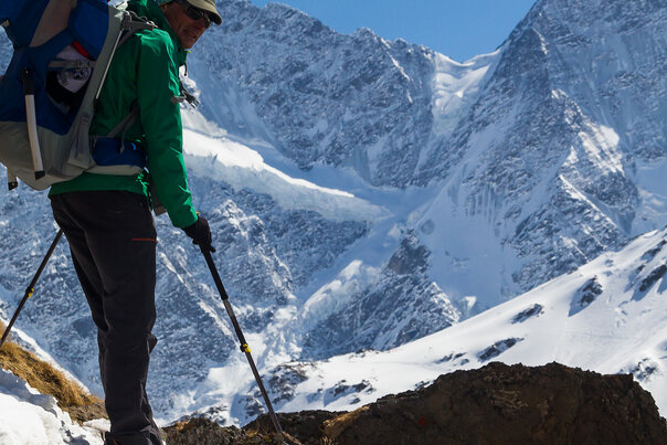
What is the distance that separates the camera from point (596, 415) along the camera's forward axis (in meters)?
6.60

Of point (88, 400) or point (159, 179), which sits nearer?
point (159, 179)

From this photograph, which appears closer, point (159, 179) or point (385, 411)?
point (159, 179)

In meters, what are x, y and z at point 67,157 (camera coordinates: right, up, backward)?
(-1.30, 0.32, -5.15)

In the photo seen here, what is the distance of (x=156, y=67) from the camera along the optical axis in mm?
5232

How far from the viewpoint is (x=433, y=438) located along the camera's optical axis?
649 cm

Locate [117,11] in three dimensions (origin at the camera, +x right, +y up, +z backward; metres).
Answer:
(-1.11, 1.09, -5.33)

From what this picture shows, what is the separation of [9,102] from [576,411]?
388cm

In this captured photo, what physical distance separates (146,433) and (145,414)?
0.32ft

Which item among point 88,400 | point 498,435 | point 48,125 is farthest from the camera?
point 88,400

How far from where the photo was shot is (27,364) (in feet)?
30.1

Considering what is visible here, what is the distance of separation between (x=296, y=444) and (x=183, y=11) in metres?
2.40

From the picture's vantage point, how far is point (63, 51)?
5.16 meters

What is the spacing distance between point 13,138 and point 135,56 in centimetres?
71

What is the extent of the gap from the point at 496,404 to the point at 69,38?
135 inches

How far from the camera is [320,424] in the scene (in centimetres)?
689

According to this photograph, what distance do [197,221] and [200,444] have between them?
108 cm

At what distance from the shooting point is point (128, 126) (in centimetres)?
531

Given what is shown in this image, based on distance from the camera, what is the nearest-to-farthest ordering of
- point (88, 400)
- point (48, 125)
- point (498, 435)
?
point (48, 125), point (498, 435), point (88, 400)

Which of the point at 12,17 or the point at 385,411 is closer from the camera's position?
the point at 12,17

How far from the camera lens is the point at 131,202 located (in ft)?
17.6

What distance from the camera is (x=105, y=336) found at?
5.70m

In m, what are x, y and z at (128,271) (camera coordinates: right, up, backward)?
(-1.05, -0.24, -5.42)
